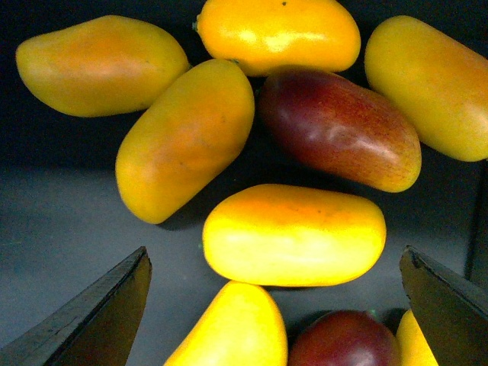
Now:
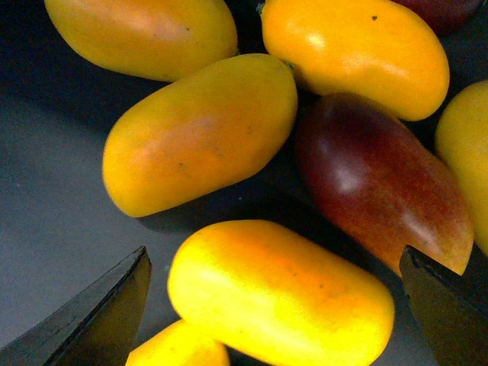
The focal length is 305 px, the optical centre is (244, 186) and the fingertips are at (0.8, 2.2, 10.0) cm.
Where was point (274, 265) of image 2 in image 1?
[279, 208]
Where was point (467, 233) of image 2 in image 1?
[410, 136]
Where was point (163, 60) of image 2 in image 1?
[136, 92]
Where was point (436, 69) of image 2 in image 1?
[345, 24]
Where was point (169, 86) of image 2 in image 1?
[149, 110]
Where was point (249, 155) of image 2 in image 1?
[230, 138]
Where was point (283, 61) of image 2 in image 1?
[228, 59]
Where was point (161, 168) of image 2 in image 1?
[167, 172]
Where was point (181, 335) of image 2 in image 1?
[230, 293]
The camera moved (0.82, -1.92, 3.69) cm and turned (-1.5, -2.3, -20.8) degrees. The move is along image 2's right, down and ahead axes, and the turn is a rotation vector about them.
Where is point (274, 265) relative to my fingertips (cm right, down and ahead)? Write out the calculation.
Match in image 1: (279, 208)
Lens distortion: small
Without the rotation = (279, 208) rotated by (1.5, 2.3, 20.8) degrees = (282, 213)
Parallax in y = 213 − 265 = -52 px
Pixels from centre = 213 − 186 = 27 px
Depth = (focal length × move down − pixels from centre × move ahead) ÷ parallax = (305 × (-1.92) − 27 × 3.69) ÷ (-52) = (-585.6 − 99.63) ÷ (-52) = -685.23 ÷ (-52) = 13.2 cm
Right of the camera = (x − centre x) × depth ÷ focal length = (274 − 244) × 13.2 ÷ 305 = 1.3 cm
Down from the camera = (y − centre y) × depth ÷ focal length = (265 − 186) × 13.2 ÷ 305 = 3.4 cm
Offset = (right, down, depth) − fingertips = (1.3, 3.4, 13.2) − (0.8, 2.2, 10.0) = (0.5, 1.2, 3.2) cm
Would closing now pinch that exact spot? no
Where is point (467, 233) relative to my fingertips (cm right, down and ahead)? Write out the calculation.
Match in image 1: (410, 136)
Lens distortion: small
Without the rotation = (410, 136) rotated by (1.5, 2.3, 20.8) degrees = (435, 193)
Parallax in y = 193 − 233 = -40 px
Pixels from centre = 193 − 186 = 7 px
Depth = (focal length × move down − pixels from centre × move ahead) ÷ parallax = (305 × (-1.92) − 7 × 3.69) ÷ (-40) = (-585.6 − 25.83) ÷ (-40) = -611.43 ÷ (-40) = 15.3 cm
Right of the camera = (x − centre x) × depth ÷ focal length = (467 − 244) × 15.3 ÷ 305 = 11.2 cm
Down from the camera = (y − centre y) × depth ÷ focal length = (233 − 186) × 15.3 ÷ 305 = 2.4 cm
Offset = (right, down, depth) − fingertips = (11.2, 2.4, 15.3) − (0.8, 2.2, 10.0) = (10.4, 0.2, 5.3) cm
Would closing now pinch that exact spot? no
